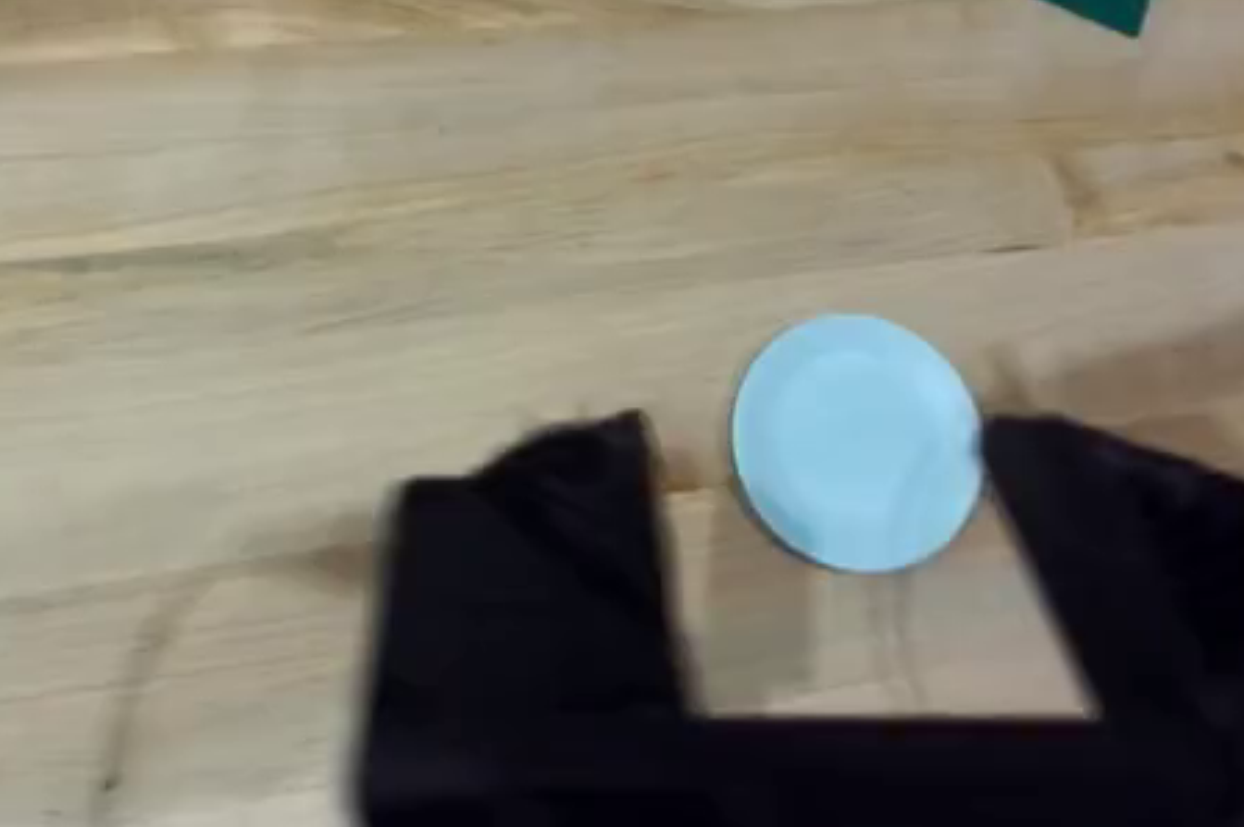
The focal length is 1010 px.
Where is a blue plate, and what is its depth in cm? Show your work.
Position in the image: (859, 442)
Endpoints: (856, 314), (856, 573)
Apparent size = 573 - 314 = 259 px
Real size ≈ 11.6 cm
Depth = focal length * real size / apparent size = 1010 * 11.6 / 259 = 45.2 cm
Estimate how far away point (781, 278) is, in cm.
47.0
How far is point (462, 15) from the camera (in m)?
0.480
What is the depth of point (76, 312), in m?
0.424
